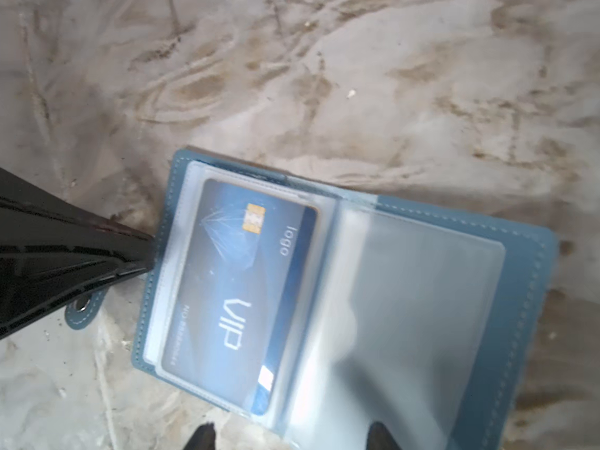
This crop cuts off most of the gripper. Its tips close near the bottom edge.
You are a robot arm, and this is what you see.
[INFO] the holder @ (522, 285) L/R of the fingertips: right
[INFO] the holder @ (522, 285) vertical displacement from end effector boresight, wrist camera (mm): up 29
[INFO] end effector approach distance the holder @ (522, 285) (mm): 29
